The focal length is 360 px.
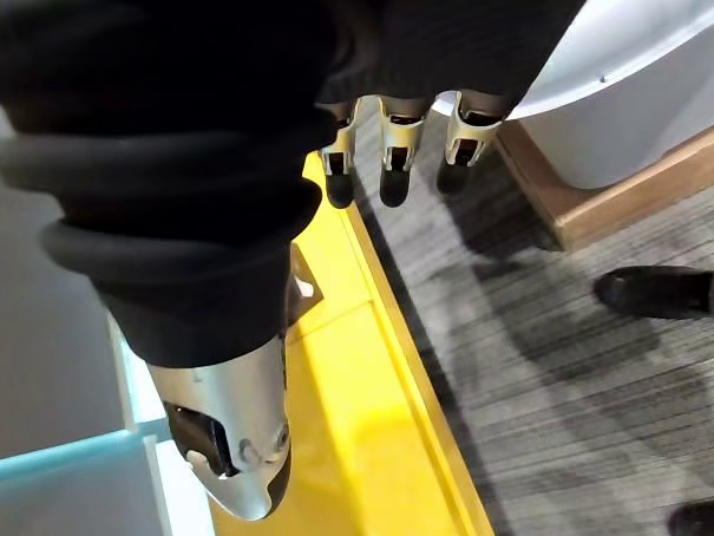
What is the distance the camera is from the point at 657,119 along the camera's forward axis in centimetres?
28.1

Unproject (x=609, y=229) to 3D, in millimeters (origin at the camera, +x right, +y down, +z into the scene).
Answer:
(351, -53, 515)

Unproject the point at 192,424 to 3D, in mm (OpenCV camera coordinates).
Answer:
(-32, 31, 68)

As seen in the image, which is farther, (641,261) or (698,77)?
(641,261)

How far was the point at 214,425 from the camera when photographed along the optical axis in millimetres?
67

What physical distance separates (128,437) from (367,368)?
47.3 cm

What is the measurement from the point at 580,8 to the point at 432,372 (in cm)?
64.4

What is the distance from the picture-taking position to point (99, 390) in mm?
615

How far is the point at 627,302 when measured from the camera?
508 mm

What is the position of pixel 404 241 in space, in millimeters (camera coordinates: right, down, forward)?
(95, -54, 724)

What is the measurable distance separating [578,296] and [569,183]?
244 mm

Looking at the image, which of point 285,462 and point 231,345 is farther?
point 285,462

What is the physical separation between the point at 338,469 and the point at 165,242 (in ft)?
1.68

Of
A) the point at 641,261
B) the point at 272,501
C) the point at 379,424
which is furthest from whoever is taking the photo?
the point at 641,261

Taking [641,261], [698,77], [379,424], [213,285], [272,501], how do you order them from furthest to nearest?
[641,261]
[379,424]
[698,77]
[272,501]
[213,285]

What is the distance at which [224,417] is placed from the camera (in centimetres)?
6.7

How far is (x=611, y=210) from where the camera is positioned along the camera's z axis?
0.44 m

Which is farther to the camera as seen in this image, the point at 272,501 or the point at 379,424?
the point at 379,424

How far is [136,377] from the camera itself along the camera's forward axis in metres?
0.68

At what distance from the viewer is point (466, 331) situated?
63.7cm

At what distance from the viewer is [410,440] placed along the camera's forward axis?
1.432ft

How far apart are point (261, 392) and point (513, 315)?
1.983 feet

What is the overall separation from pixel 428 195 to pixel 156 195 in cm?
69.6
